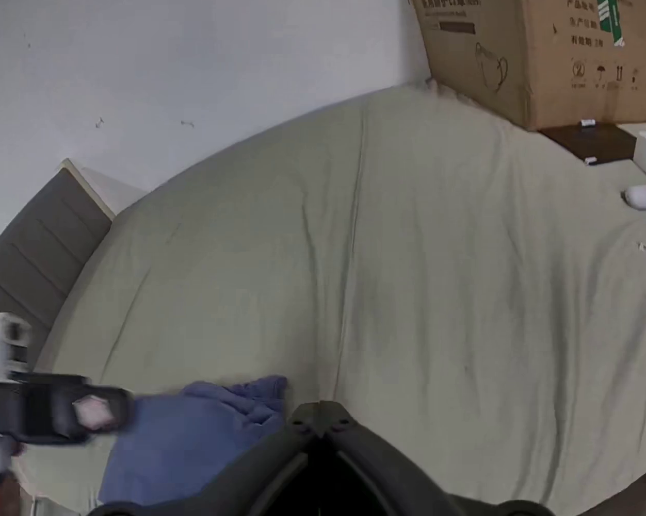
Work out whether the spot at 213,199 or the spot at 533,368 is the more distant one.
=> The spot at 213,199 is the more distant one.
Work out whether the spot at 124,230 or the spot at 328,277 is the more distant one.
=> The spot at 124,230 is the more distant one.
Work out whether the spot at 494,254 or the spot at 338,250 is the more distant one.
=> The spot at 338,250 is the more distant one.
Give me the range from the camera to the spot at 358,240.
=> Roughly 42.8cm from the viewpoint.
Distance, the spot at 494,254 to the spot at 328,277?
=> They're about 22.0cm apart.
